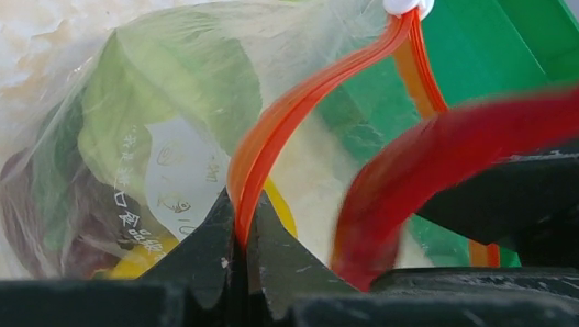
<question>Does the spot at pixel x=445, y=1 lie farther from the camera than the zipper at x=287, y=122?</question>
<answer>yes</answer>
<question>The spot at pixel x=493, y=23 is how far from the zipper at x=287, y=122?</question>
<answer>0.580 metres</answer>
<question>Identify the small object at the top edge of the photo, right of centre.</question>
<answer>It is a white slider on the end of an orange zipper.</answer>
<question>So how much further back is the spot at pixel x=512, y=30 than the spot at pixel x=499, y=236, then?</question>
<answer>0.443 metres</answer>
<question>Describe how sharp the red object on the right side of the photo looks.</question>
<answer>Blurry, likely from motion</answer>
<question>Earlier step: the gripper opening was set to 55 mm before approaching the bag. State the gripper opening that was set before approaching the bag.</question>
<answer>The gripper opening was set to 55 mm.</answer>
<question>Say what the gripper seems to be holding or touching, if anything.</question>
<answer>It seems to be holding a curved, glossy red object that looks like a chili pepper.</answer>
